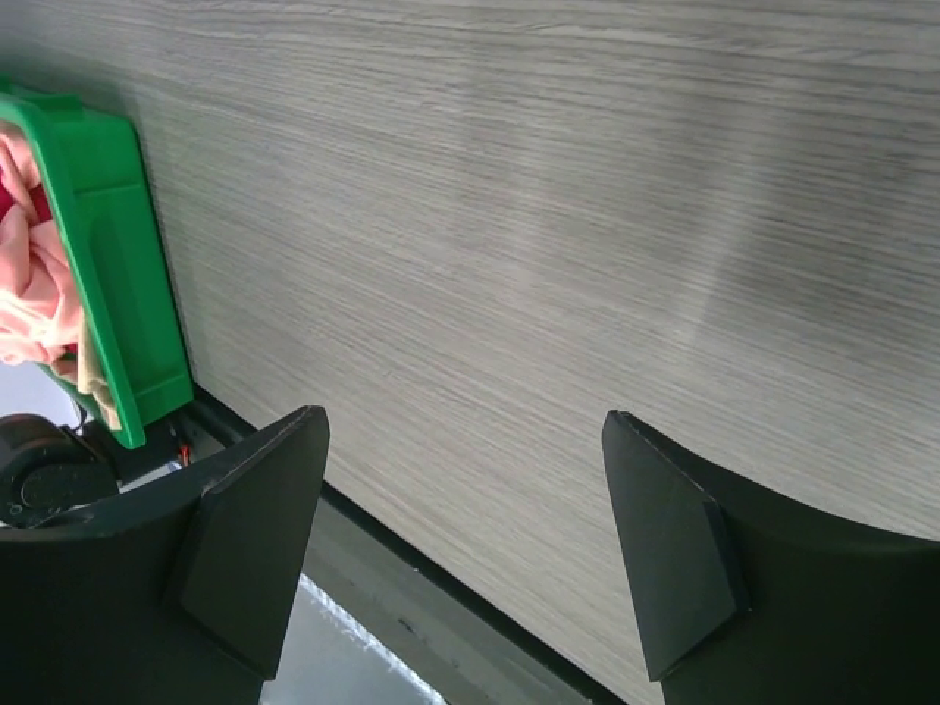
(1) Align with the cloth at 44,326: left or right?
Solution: left
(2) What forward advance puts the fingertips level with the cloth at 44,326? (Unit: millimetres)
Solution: ~177 mm
